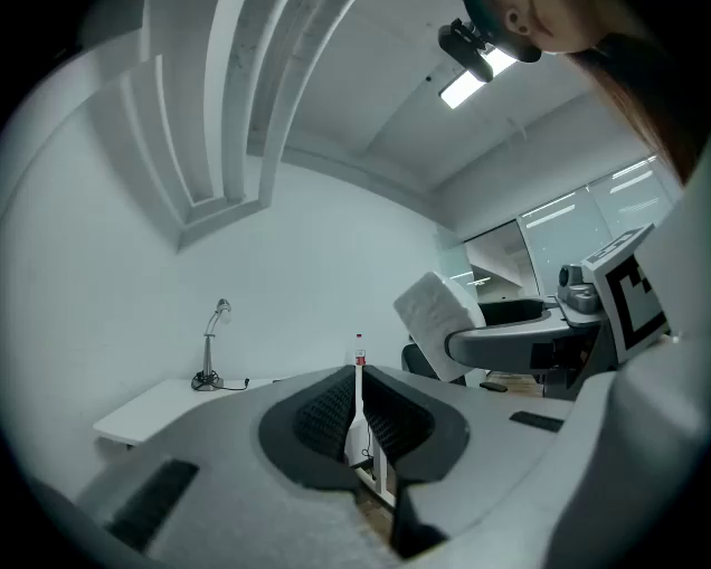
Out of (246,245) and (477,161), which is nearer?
(246,245)

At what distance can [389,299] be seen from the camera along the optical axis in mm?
1396

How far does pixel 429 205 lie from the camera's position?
263.0cm

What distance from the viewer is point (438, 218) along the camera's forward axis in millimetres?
2651

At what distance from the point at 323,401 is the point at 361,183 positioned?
7.328 feet

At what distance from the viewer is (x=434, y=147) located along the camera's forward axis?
2.087 metres

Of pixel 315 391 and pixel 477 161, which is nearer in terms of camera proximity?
pixel 315 391

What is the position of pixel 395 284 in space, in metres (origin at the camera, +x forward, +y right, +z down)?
(1.471, 0.352, 0.000)

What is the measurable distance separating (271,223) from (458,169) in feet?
10.816

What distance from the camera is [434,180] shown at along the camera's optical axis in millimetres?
2756

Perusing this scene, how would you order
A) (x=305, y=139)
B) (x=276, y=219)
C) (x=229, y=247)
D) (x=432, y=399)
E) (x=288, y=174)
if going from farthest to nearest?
(x=305, y=139) > (x=288, y=174) > (x=276, y=219) > (x=229, y=247) > (x=432, y=399)

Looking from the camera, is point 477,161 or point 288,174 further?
point 477,161

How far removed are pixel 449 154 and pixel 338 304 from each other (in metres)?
3.061

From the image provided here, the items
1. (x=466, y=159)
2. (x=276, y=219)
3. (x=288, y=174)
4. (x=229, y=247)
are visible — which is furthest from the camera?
(x=466, y=159)

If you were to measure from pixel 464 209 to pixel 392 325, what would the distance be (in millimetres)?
2584

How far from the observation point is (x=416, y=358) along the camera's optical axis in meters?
1.293

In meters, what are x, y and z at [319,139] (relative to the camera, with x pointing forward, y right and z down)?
(1.757, -0.475, -1.885)

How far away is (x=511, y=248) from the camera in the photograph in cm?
416.9

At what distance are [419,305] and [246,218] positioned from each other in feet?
4.085

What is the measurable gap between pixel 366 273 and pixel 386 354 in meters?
0.664

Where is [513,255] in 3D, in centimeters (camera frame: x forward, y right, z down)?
(432.9, 525.3, -96.5)

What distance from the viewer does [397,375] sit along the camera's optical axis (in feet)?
0.294

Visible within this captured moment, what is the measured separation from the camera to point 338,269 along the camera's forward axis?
122.8cm
